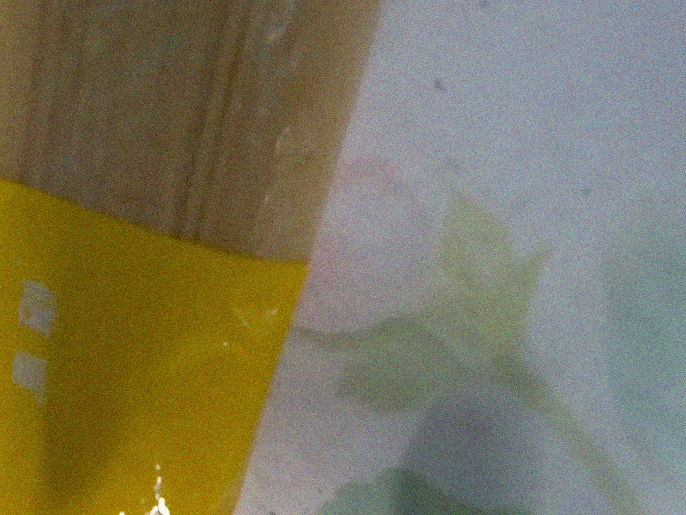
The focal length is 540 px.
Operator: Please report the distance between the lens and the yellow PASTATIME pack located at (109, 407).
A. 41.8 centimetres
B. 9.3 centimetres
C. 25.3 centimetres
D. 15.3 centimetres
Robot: B.
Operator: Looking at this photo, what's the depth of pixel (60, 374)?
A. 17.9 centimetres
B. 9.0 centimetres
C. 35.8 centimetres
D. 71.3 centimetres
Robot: B.
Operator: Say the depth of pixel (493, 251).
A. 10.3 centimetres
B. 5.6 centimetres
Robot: A.
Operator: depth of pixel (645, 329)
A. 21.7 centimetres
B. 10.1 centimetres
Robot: B.
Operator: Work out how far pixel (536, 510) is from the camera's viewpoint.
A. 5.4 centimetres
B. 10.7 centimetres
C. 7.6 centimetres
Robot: B.
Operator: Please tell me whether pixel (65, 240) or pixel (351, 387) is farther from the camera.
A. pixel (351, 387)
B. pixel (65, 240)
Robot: A.
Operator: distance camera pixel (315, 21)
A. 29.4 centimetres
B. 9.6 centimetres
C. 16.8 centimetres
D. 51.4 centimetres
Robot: B.
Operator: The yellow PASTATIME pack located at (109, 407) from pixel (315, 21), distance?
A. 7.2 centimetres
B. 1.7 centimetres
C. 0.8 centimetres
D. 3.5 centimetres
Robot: A.
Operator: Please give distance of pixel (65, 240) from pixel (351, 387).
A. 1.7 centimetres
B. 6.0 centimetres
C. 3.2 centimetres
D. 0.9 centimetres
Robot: B.
